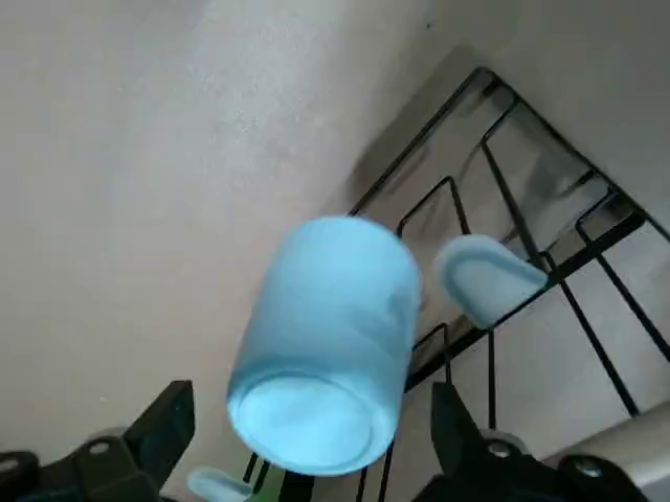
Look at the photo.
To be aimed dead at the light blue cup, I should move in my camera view up.
